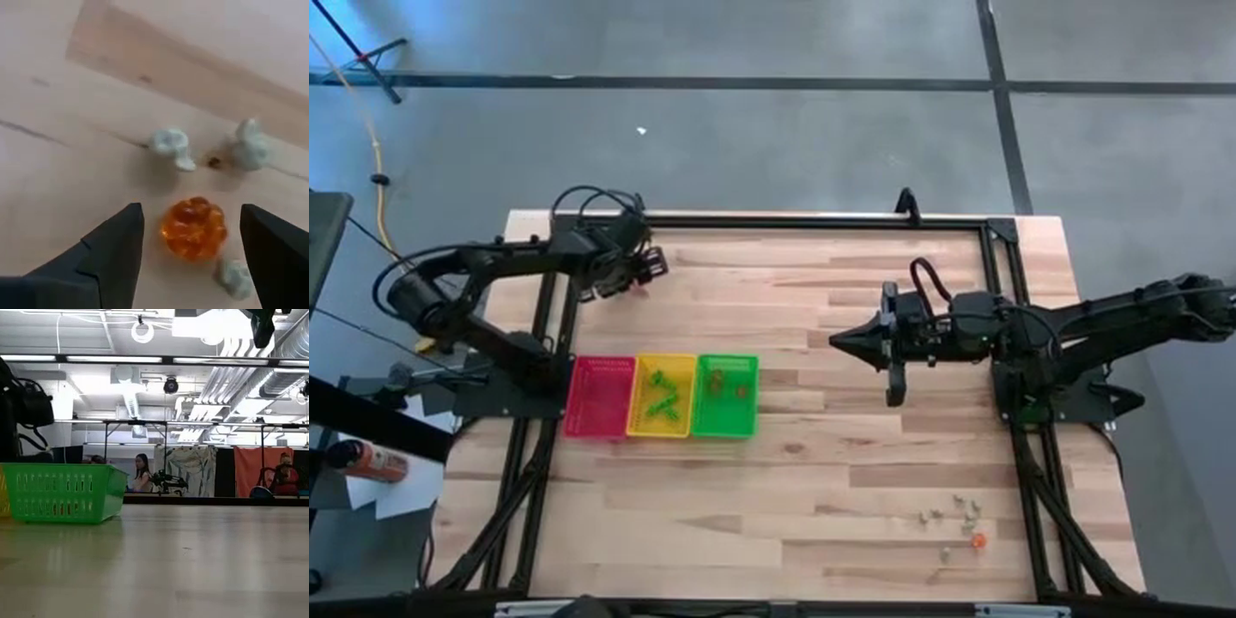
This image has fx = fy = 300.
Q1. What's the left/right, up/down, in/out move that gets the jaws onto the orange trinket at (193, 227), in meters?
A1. left by 0.001 m; down by 0.000 m; back by 0.006 m

